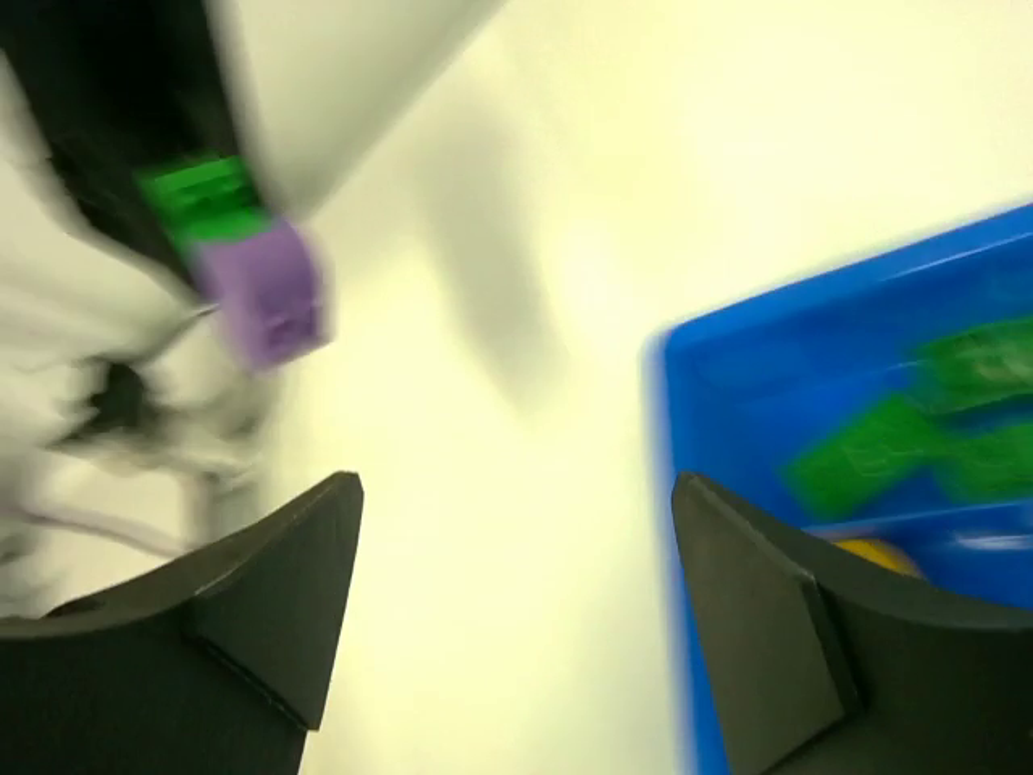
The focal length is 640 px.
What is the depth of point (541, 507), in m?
0.40
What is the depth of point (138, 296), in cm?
86.7
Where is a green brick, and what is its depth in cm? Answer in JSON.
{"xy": [844, 472], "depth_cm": 28.2}
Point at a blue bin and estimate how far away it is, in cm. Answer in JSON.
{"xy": [772, 370], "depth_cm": 30.3}
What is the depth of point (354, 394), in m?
0.56
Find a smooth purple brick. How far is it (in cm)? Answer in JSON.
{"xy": [263, 278], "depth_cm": 22.7}
